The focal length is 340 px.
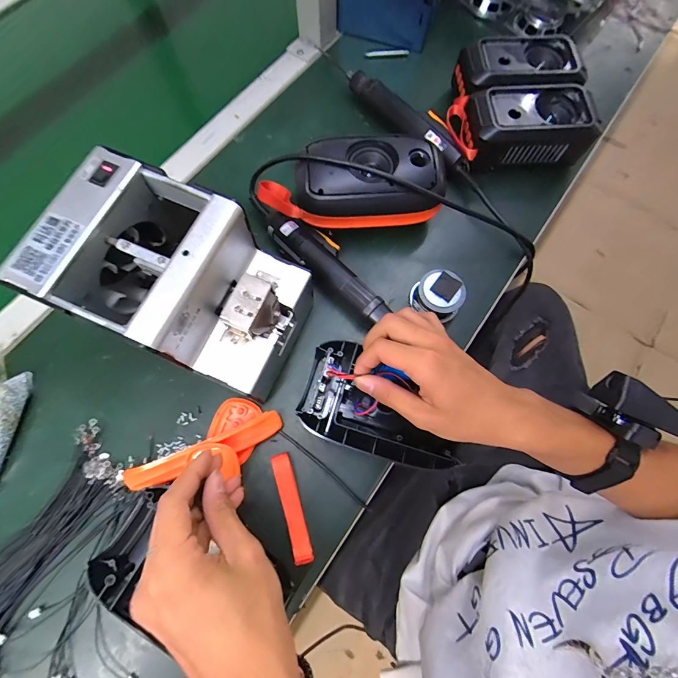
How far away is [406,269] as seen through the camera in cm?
40.4

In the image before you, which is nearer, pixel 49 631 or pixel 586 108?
pixel 49 631

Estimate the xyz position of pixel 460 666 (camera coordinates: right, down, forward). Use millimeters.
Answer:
(107, 290, 303)

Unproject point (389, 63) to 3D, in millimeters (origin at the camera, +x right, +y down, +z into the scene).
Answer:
(75, -411, 511)

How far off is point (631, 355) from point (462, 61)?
108.2cm

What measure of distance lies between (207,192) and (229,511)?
23.6 centimetres

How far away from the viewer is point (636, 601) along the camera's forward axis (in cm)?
24.1

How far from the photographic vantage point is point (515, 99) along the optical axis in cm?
40.1

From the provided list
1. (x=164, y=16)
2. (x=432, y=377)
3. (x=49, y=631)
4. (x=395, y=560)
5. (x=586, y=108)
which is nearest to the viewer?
(x=432, y=377)

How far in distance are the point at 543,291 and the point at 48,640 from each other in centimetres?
77.4

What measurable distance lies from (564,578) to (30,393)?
1.764ft

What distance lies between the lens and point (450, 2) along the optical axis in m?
0.532

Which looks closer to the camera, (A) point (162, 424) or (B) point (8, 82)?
(A) point (162, 424)

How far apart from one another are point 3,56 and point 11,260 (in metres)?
0.689

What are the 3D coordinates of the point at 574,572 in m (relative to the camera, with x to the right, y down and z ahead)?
(0.203, 0.201, 0.296)

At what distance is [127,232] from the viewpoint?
0.285 m

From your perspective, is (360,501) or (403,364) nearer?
(403,364)

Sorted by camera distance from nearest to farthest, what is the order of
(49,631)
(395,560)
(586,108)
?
1. (49,631)
2. (586,108)
3. (395,560)

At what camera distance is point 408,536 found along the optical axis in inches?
19.19

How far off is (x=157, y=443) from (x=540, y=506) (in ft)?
1.388

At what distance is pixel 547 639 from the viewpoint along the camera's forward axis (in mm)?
267

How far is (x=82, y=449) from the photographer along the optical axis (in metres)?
0.331

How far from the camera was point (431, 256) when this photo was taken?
1.404 ft
